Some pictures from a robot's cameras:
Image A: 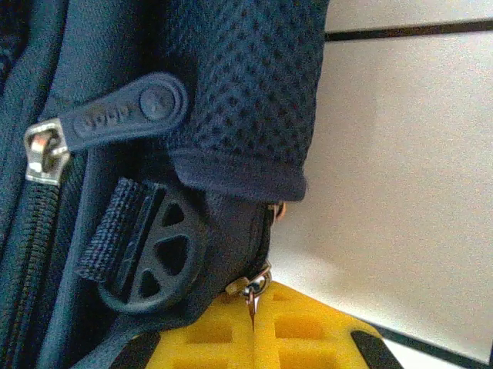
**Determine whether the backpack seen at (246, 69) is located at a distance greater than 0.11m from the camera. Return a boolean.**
False

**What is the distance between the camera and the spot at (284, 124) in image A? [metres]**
0.068m.

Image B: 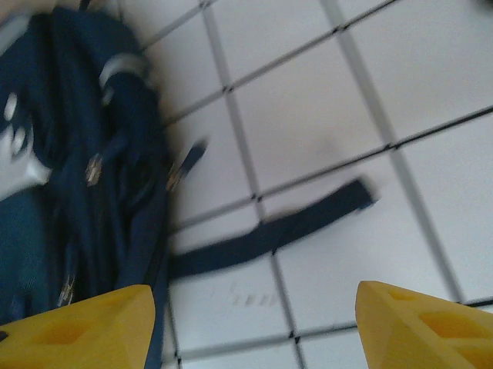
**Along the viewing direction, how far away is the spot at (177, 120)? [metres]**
0.281m.

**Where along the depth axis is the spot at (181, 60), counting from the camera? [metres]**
0.291m.

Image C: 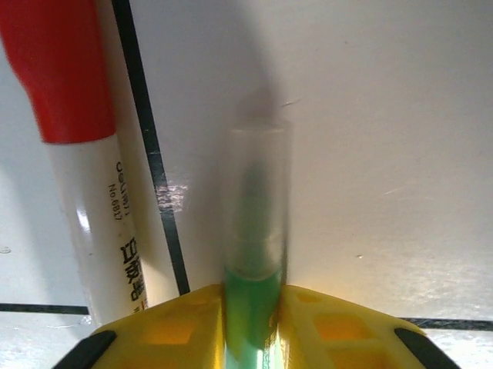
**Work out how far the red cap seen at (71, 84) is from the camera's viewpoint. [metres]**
0.062m.

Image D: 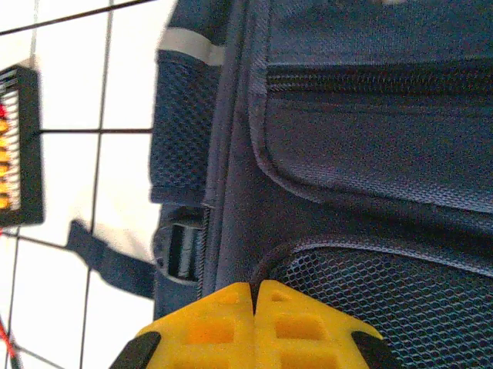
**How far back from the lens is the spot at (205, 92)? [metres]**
0.141m.

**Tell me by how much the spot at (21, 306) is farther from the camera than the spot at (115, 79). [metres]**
0.041m.

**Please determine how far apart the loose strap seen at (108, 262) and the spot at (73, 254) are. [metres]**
0.042m.

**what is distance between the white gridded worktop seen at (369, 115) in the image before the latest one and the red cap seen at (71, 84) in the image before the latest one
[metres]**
0.064m.

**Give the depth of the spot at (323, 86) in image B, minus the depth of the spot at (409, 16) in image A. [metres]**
0.125m.

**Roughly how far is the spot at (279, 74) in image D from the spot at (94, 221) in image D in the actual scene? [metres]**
0.203m.

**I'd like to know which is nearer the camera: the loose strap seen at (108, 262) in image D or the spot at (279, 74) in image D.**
The spot at (279, 74) in image D.

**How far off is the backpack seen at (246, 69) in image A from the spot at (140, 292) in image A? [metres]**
0.054m.

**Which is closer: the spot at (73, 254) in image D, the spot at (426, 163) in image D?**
The spot at (426, 163) in image D.

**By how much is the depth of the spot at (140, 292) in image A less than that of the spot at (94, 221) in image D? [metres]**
0.175m.

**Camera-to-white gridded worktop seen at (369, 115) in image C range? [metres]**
0.066m.

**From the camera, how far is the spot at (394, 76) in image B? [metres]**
0.203m.

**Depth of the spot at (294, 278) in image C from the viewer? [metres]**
0.087m.

